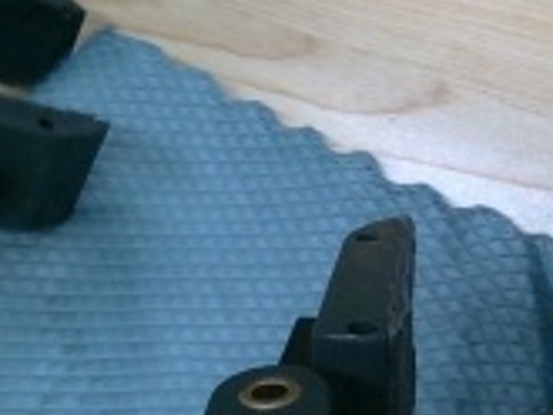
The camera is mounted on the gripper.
- If you measured straight from the spot at pixel (413, 102) to the spot at pixel (1, 209) with a ruler, what would you get, in centimetres? Leave out the unit.
= 7.9
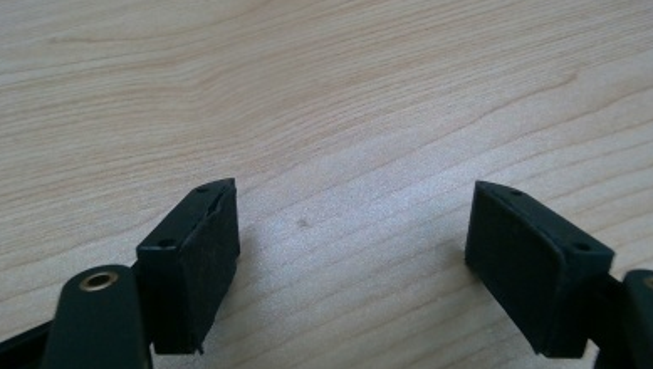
- If you measured straight from the spot at pixel (89, 116) to the spot at pixel (435, 368) with a ruler, what would you get, in centimetres? Leave out the unit.
= 13.6
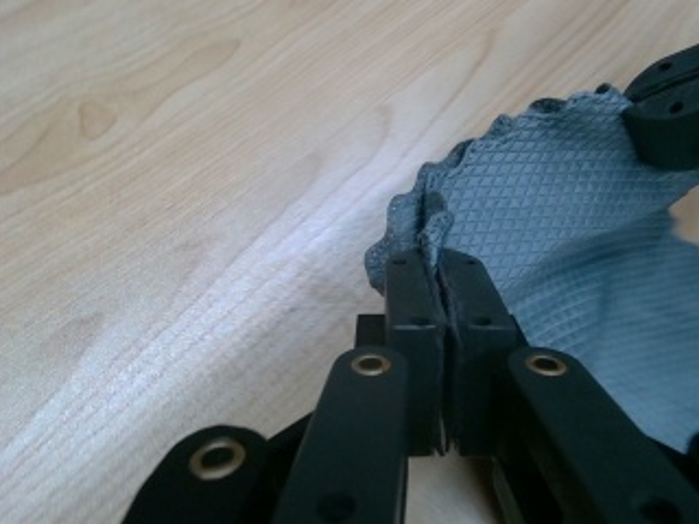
- If you measured straight from the spot at pixel (582, 234) to the spot at pixel (178, 204) with a ruler, what would you get, in centimetres? Leave out the unit.
= 12.0
